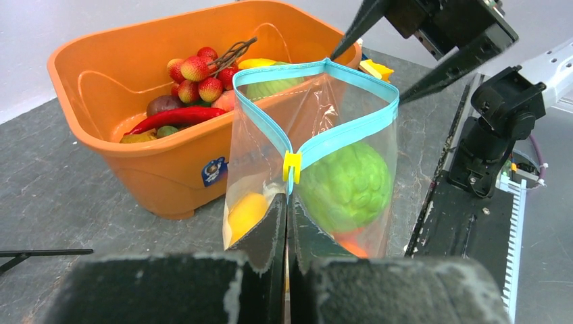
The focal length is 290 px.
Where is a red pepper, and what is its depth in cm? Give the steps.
Location: (192, 115)
Opposite edges: (137, 124), (224, 110)
Apparent size = sqrt((224 - 137)^2 + (124 - 110)^2) = 88 px
True size ≈ 13.5 cm
Distance from the camera = focal length * true size / apparent size = 290 * 13.5 / 88 = 44.5 cm
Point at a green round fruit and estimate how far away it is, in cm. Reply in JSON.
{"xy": [344, 187], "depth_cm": 20.0}
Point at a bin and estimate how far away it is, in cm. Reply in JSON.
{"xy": [106, 67], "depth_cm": 44.3}
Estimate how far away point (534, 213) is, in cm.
44.4
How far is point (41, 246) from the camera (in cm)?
37.5
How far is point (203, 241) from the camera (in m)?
0.391
